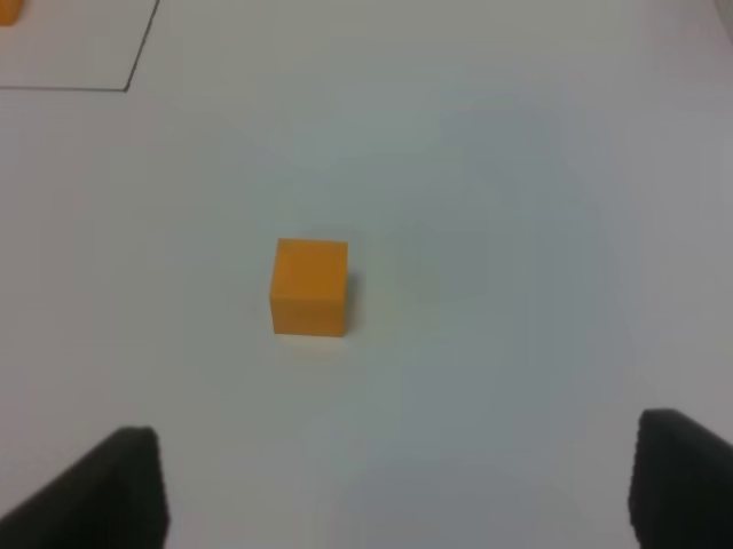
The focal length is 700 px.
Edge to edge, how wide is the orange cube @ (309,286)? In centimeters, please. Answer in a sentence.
The physical width of the orange cube @ (309,286) comes out to 4.1 cm.
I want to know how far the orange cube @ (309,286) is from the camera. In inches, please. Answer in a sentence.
The distance between the lens and the orange cube @ (309,286) is 14.9 in.
